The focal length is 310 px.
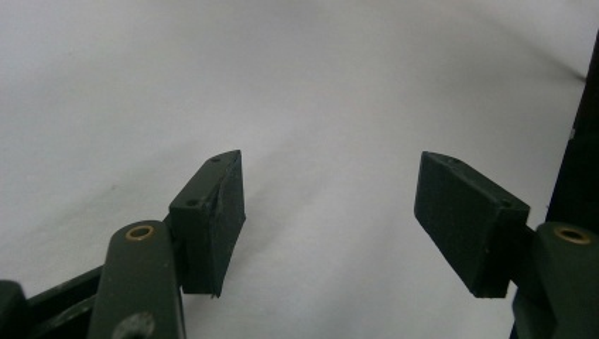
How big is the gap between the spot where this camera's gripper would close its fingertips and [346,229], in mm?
49

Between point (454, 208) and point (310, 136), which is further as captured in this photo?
point (310, 136)

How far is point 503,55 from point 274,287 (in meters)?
0.273

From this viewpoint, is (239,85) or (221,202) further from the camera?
(239,85)

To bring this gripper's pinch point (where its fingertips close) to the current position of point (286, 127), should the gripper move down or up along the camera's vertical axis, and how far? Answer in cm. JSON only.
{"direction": "up", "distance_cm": 2.4}

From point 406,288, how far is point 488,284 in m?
0.082

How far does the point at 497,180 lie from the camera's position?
0.201 meters

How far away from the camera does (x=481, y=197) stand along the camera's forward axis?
0.242ft

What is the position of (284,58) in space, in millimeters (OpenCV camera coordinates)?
(-9, -64, 177)

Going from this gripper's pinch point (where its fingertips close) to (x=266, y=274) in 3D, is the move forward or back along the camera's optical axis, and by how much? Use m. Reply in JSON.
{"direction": "forward", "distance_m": 0.018}

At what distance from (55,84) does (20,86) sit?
0.012 m

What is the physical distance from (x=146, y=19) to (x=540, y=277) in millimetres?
187

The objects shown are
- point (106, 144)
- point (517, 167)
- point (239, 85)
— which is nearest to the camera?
point (106, 144)

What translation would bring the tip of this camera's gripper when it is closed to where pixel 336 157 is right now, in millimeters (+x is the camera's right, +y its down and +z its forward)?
(10, -8, 53)

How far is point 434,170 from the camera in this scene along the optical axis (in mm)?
94

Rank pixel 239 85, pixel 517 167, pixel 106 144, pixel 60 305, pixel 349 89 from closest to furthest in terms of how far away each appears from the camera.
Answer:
pixel 60 305 < pixel 106 144 < pixel 239 85 < pixel 349 89 < pixel 517 167

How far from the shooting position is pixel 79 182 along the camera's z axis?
118 mm

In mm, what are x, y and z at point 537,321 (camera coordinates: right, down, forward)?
(47, 30, 60)

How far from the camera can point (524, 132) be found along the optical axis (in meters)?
0.232

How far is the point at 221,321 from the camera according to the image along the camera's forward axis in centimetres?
11.8

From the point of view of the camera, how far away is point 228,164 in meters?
0.090

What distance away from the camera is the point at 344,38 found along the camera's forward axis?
201mm

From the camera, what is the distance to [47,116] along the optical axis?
12.3 cm

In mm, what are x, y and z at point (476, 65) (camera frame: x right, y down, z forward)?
(141, -83, 243)

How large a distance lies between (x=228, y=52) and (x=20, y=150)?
0.330 feet

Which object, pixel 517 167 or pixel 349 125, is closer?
pixel 349 125

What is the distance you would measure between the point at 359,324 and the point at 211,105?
12.3cm
